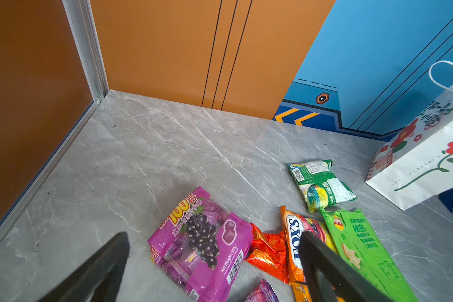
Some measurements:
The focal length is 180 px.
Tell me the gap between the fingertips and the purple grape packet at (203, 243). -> About 22.2 cm straight-line.
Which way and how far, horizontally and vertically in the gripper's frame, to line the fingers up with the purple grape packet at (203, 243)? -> You'd move 1.6 cm left and 18.1 cm down.
